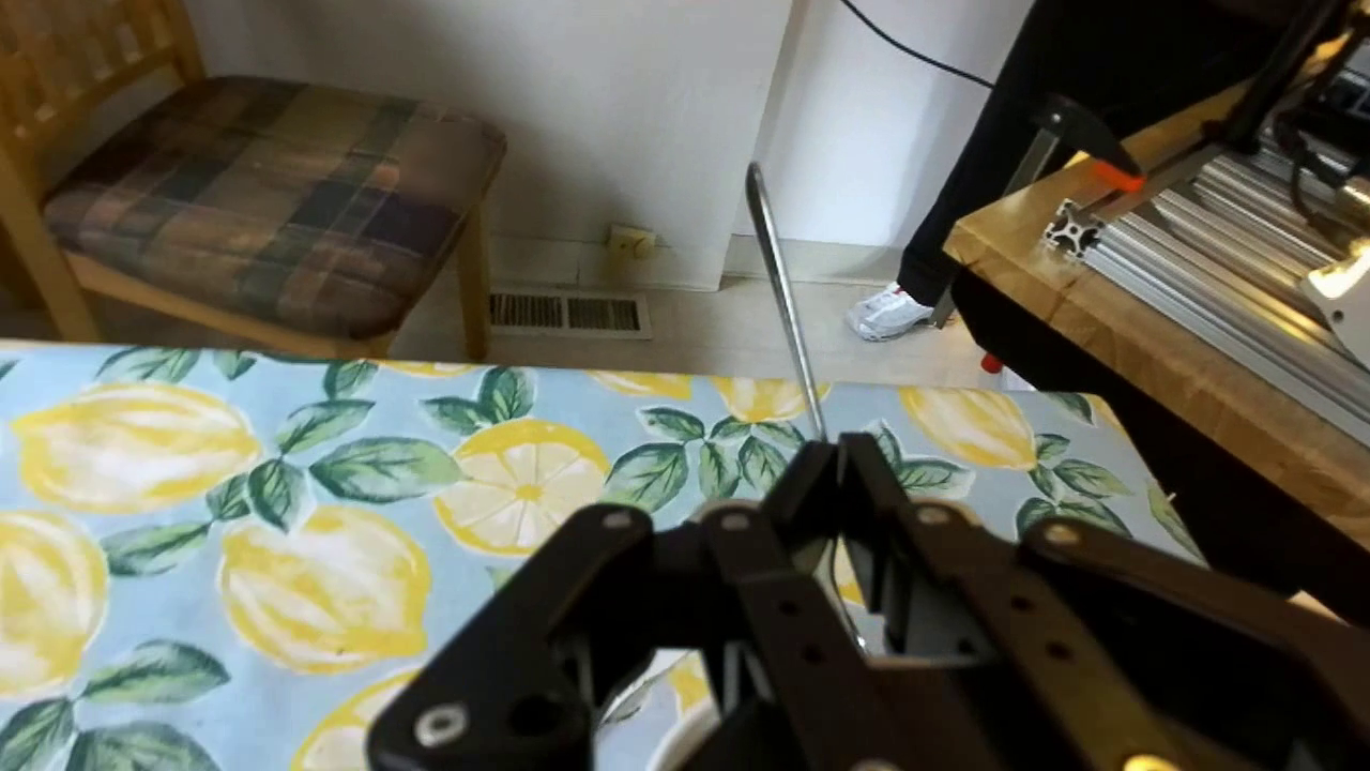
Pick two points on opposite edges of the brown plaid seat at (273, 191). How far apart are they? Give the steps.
Physical size ≈ 42.8 cm
Edges: (104, 145), (454, 241)
Apparent size = √((454 - 104)² + (241 - 145)²) = 363 px
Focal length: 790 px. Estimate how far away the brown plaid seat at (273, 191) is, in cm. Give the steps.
Depth = focal length · physical size / apparent size = 790 · 42.8 / 363 = 93.1 cm
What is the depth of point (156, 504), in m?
0.310
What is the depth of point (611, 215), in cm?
147.8
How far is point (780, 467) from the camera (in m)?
0.384
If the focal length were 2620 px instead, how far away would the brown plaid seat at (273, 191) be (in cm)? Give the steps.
Depth = focal length · physical size / apparent size = 2620 · 42.8 / 363 = 308.9 cm
